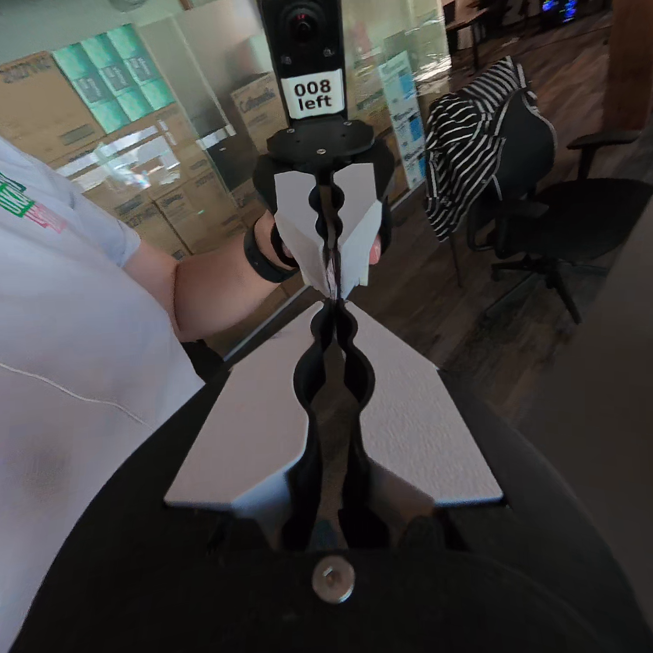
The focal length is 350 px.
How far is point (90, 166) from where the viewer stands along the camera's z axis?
1.75 metres

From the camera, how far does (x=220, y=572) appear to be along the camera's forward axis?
5.1 cm

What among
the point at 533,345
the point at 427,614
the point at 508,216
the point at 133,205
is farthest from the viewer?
the point at 133,205

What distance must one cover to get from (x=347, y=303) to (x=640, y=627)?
4.03 inches

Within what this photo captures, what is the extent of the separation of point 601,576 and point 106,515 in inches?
3.22

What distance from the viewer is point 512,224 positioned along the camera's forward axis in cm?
144.4

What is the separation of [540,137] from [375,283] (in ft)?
4.03

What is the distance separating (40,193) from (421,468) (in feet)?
1.14

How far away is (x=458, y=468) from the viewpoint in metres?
0.07

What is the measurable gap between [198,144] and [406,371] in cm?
233.4

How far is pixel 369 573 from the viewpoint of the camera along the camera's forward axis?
0.05m

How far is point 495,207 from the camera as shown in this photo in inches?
51.35

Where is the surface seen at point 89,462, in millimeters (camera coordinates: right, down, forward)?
(-136, 79, 208)

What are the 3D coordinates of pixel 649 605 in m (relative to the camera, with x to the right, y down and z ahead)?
(0.147, 0.127, 0.151)

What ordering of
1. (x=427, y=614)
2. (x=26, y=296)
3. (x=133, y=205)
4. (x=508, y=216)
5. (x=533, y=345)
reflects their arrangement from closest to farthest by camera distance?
(x=427, y=614) → (x=26, y=296) → (x=508, y=216) → (x=533, y=345) → (x=133, y=205)

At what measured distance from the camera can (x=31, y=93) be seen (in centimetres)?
157.3

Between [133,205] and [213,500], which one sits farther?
[133,205]

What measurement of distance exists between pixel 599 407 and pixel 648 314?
98mm

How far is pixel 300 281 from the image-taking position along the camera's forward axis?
271.4 cm

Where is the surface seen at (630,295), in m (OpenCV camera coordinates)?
(0.250, -0.025, 0.279)

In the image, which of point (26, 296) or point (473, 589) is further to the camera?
point (26, 296)

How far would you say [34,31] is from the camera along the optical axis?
399.4 cm

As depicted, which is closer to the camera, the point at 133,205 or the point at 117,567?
the point at 117,567
